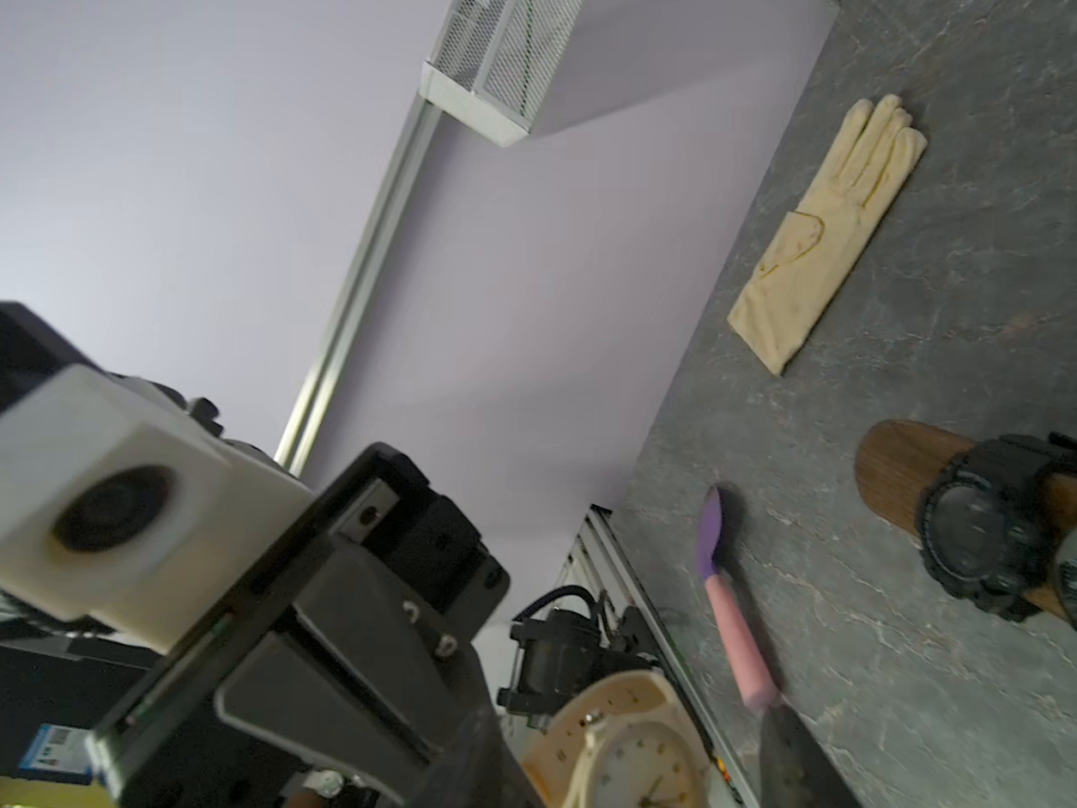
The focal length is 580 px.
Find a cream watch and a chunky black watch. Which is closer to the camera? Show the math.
Cream watch: pixel (618, 759), depth ~ 12.0 cm
Chunky black watch: pixel (984, 526), depth ~ 22.9 cm
Depths: 12.0 < 22.9
Closer: cream watch
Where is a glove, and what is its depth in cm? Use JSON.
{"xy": [819, 244], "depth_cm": 55.4}
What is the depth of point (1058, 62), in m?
0.392
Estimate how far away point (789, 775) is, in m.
0.083
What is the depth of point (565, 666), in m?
0.466
